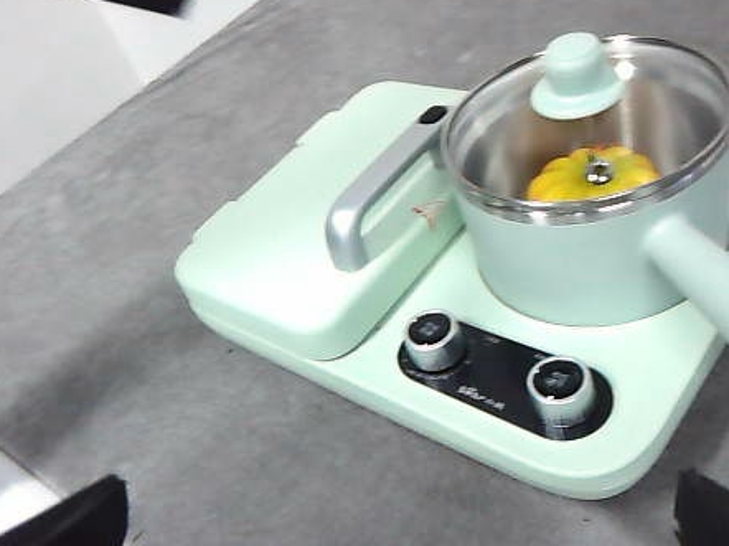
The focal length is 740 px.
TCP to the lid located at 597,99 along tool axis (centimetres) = 30.0
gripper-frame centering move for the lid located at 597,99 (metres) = right 0.103 / up 0.038
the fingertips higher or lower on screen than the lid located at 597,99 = lower
